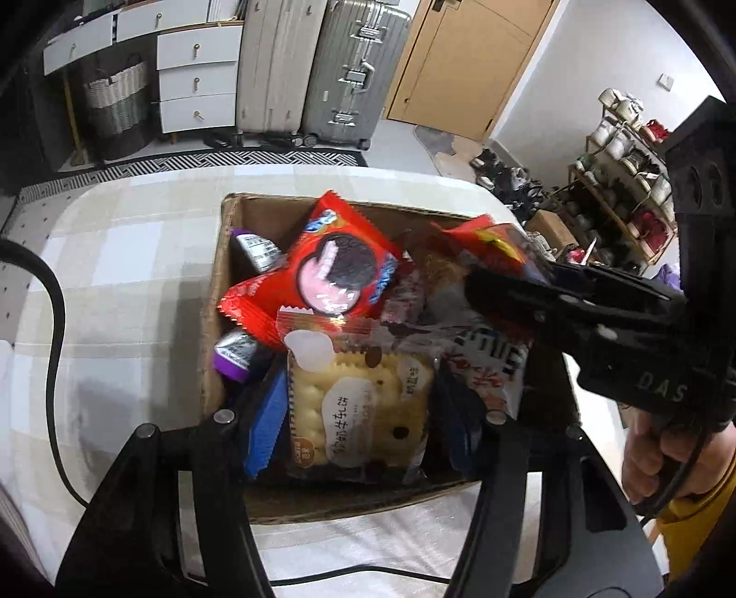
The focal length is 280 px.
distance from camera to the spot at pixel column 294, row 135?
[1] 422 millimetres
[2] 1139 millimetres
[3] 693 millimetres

2

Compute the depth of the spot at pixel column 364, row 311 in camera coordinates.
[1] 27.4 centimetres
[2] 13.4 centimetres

2

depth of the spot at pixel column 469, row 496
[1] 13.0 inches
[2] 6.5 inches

2

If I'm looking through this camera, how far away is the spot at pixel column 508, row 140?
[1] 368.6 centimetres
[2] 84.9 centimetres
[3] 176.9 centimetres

3

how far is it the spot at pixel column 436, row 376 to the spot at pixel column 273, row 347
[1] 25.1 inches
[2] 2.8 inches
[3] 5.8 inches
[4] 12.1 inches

2

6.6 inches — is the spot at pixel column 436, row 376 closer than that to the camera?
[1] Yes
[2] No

1

